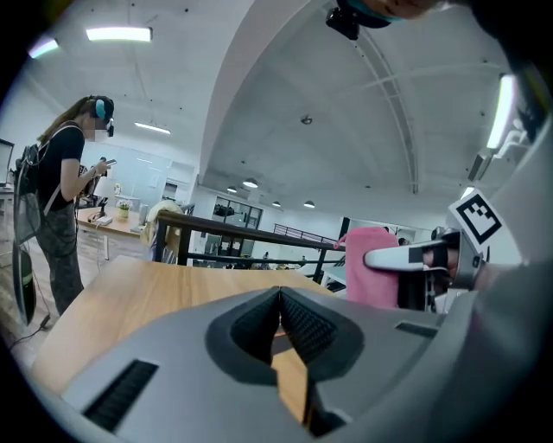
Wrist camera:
Query: Tell me: pixel <160, 191> or the pink cloth seen at <373, 273>, which is nearer the camera?
Result: The pink cloth seen at <373, 273>
Query: From the camera's point of view, is pixel <163, 240> or pixel <164, 149> farther away?
Result: Pixel <164, 149>
Query: Who is nearer to the camera, pixel <244, 262> or pixel <282, 176>?
Result: Pixel <244, 262>
Query: Is pixel <364, 240> farther from the camera than pixel <251, 202>? Write 1 for yes and 0 for no.
Result: 0
Query: If you measured straight from pixel <244, 262> to the pink cloth seen at <373, 273> with a ruler, what would you get?
Result: About 0.91 m
Query: Measure how far pixel <164, 149> and pixel <251, 202> are from each other.
Result: About 4.69 m
